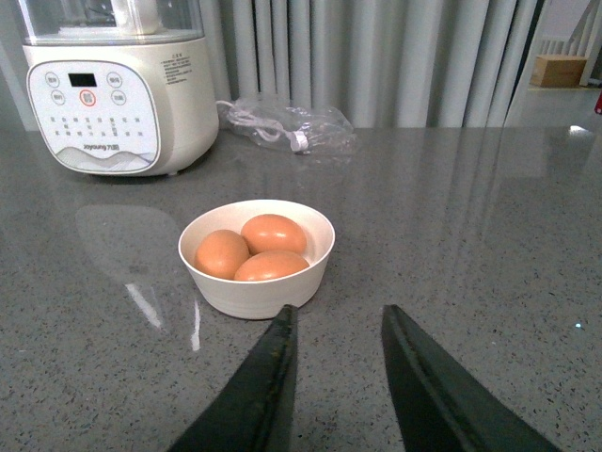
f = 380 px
Seen from the camera, of point (549,160) and point (97,235) the further one is point (549,160).
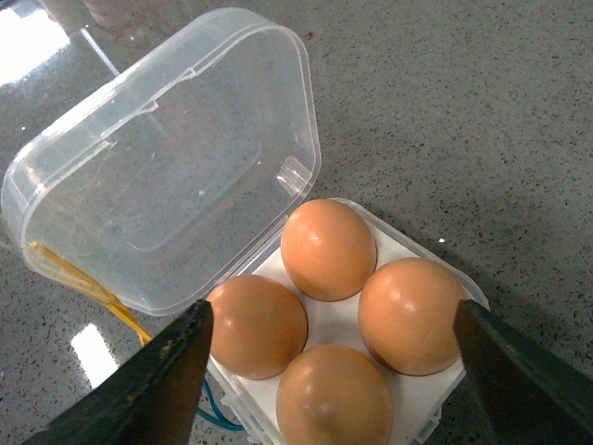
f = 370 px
Seen from the camera, of point (548,277) and point (24,218) the further one is point (548,277).
